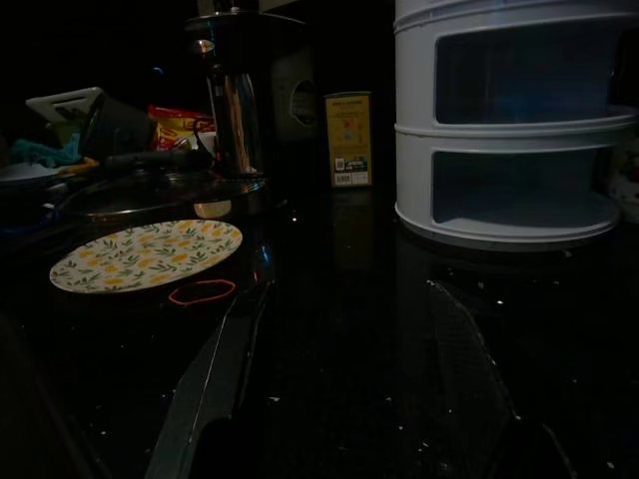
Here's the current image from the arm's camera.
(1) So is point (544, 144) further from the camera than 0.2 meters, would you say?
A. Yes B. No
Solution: A. Yes
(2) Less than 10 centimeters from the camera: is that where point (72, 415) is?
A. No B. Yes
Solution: A. No
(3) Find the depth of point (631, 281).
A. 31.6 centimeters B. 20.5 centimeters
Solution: A. 31.6 centimeters
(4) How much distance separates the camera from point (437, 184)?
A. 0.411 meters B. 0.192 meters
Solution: A. 0.411 meters
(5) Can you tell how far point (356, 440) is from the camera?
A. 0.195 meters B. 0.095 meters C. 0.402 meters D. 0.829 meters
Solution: A. 0.195 meters
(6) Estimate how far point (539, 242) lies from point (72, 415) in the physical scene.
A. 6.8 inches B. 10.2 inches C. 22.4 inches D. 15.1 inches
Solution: D. 15.1 inches
